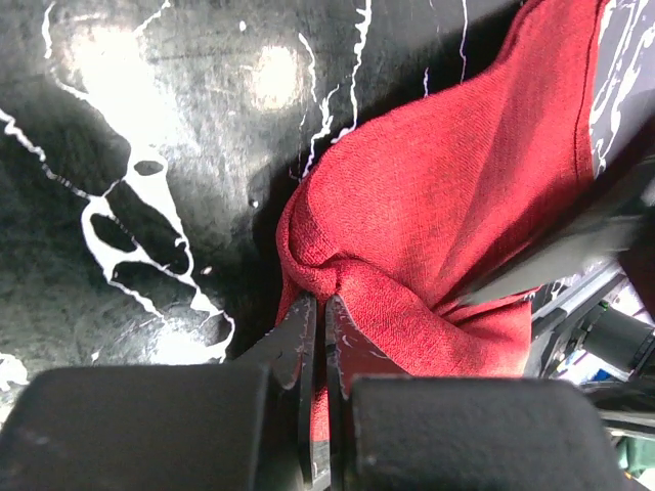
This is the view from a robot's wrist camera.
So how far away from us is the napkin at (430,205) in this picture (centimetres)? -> about 17.0 cm
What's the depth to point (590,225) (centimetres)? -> about 16.1 cm
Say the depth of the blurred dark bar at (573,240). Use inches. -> about 6.6 in
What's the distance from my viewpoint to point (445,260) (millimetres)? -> about 194 mm
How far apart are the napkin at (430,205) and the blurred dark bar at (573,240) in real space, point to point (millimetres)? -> about 62 mm
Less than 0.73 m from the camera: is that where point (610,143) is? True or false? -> true
